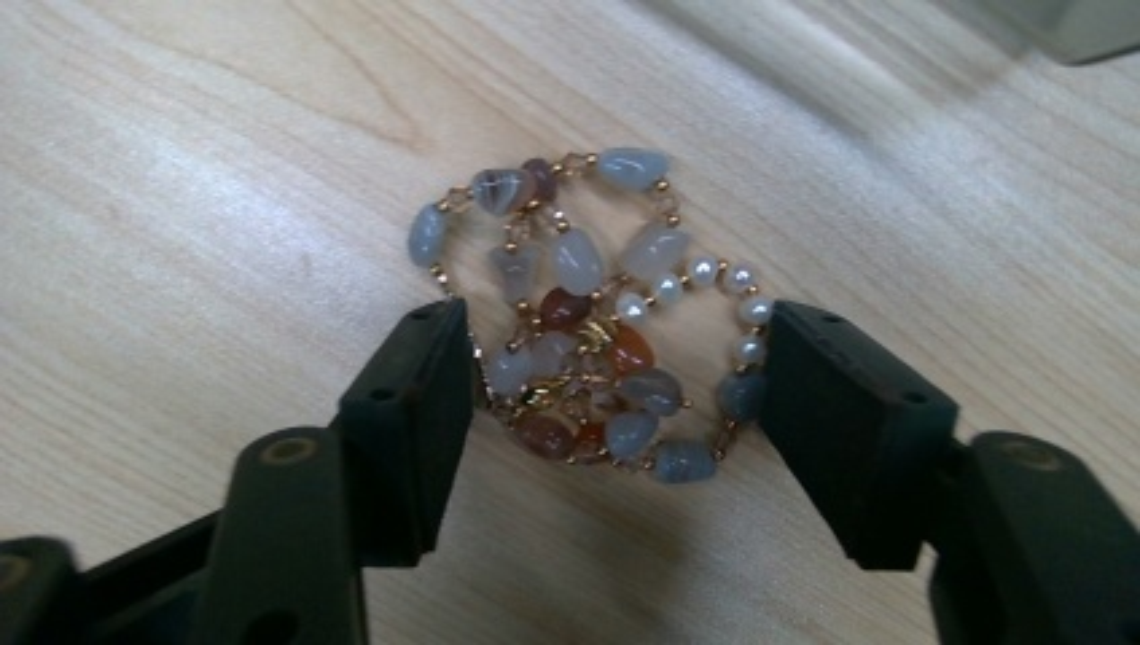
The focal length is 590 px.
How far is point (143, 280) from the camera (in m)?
0.10
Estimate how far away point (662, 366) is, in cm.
10.5
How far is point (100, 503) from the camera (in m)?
0.11
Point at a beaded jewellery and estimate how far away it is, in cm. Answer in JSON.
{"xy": [579, 388], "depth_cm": 10.2}
